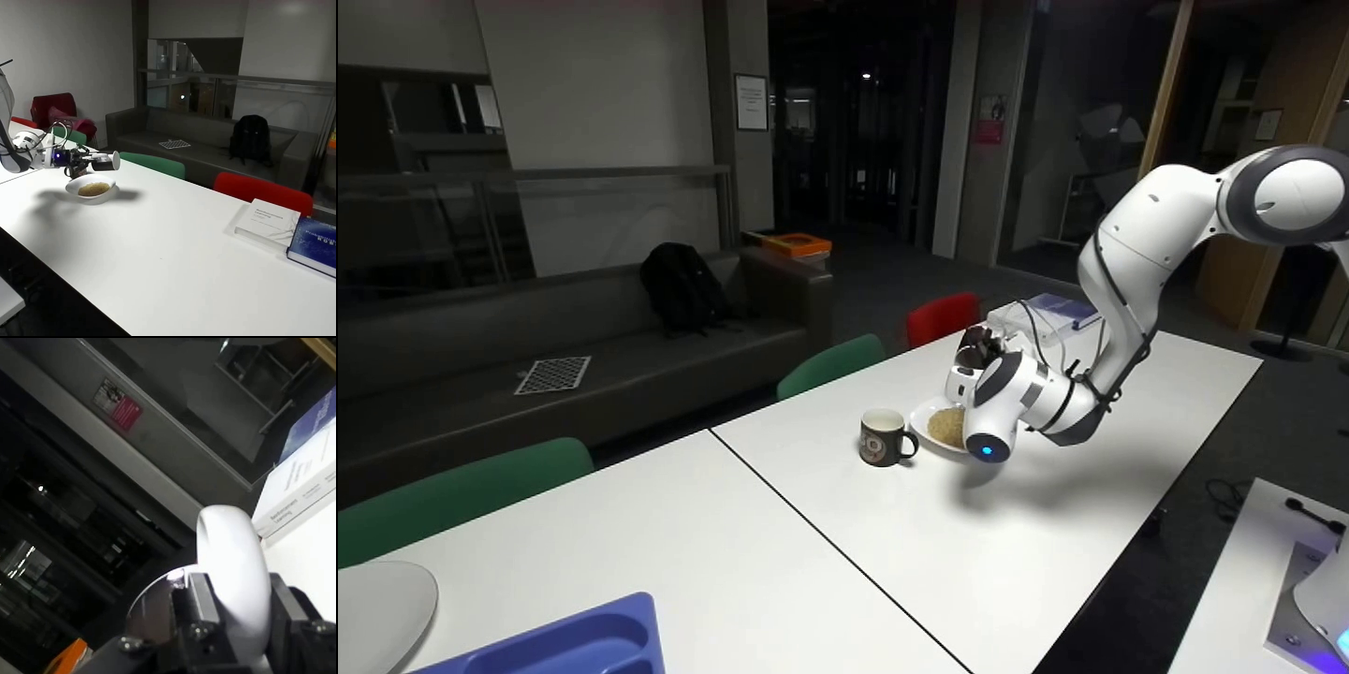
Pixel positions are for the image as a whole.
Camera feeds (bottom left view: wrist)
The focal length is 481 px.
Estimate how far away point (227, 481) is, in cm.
448.4
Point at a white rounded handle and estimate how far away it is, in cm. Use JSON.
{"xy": [232, 560], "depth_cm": 15.6}
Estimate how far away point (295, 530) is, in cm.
77.6
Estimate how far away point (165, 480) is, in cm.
466.3
